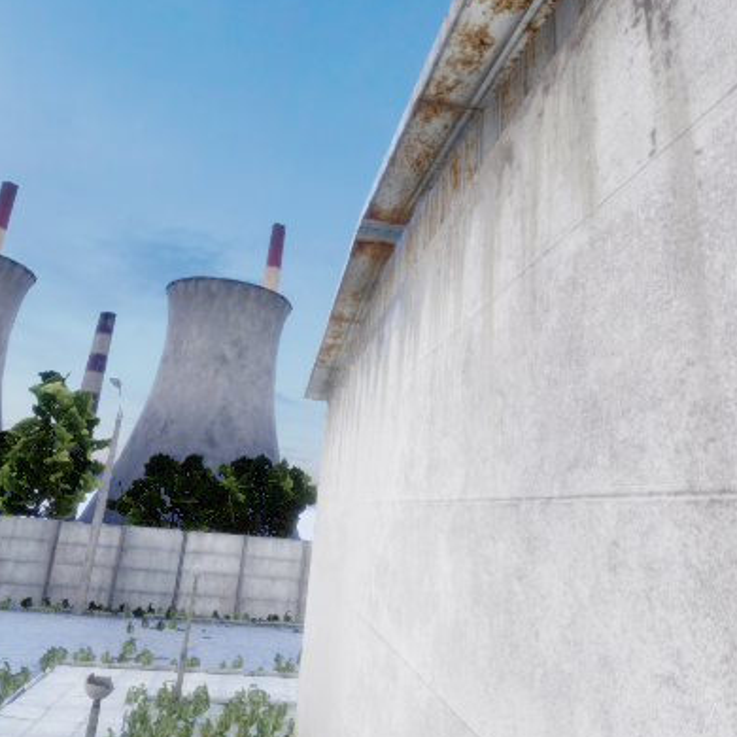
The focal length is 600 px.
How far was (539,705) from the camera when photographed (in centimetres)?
315

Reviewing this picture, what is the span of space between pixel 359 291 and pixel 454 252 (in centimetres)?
457

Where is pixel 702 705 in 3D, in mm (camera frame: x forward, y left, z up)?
(2076, -1069, -1066)

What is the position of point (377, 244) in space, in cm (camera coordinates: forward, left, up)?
(847, -12, 180)

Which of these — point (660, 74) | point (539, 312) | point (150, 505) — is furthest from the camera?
point (150, 505)

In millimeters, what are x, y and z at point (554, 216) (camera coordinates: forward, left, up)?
(3463, -1084, 899)

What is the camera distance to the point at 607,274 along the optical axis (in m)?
2.84

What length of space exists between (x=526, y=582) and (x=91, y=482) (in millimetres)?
34747

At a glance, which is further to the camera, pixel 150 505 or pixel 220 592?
pixel 150 505

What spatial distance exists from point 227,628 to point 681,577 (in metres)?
28.5

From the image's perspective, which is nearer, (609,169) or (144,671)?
(609,169)

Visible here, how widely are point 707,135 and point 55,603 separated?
3269cm

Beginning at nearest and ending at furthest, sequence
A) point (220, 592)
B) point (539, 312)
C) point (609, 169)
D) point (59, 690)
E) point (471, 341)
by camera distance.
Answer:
point (609, 169) < point (539, 312) < point (471, 341) < point (59, 690) < point (220, 592)

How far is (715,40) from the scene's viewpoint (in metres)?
2.21

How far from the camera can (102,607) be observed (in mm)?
28238

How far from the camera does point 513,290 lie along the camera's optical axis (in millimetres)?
3985

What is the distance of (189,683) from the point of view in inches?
749

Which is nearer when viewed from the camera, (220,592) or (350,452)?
(350,452)

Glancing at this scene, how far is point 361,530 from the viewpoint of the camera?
858 centimetres

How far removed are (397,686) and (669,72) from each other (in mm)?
5400

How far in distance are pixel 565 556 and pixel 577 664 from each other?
445mm

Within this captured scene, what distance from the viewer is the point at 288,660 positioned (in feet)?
74.7

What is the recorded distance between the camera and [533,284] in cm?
366
